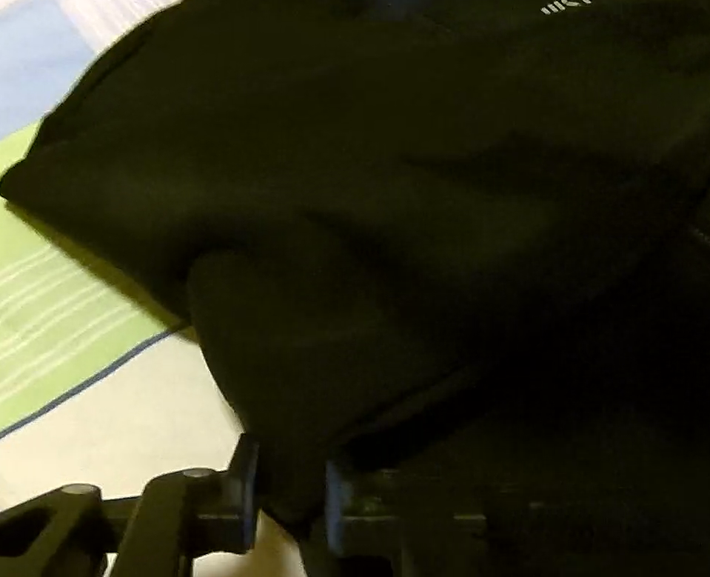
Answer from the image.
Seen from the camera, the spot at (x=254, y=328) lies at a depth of 7 in.
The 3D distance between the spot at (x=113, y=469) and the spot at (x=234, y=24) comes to 10 in.
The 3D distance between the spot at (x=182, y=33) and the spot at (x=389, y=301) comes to 8 in.
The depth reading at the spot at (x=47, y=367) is 8 in.
